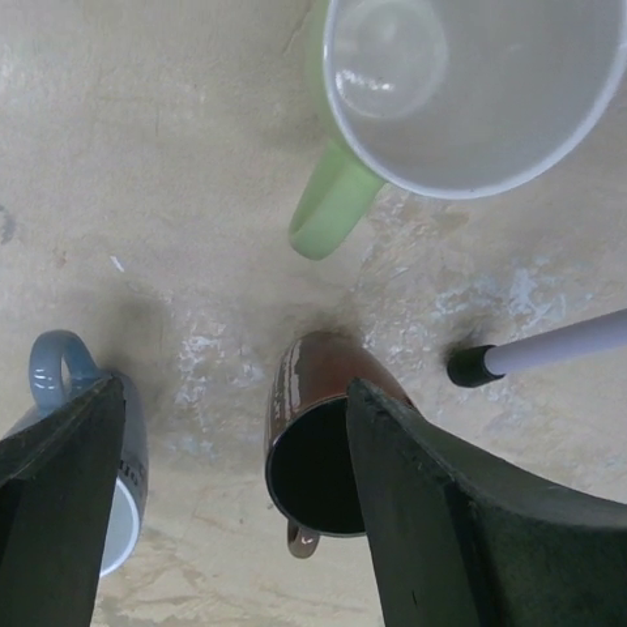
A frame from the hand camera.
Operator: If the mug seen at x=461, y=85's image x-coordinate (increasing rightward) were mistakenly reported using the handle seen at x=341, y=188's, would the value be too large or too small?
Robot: Too small.
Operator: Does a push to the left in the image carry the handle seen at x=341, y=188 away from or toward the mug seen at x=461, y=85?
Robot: Away from.
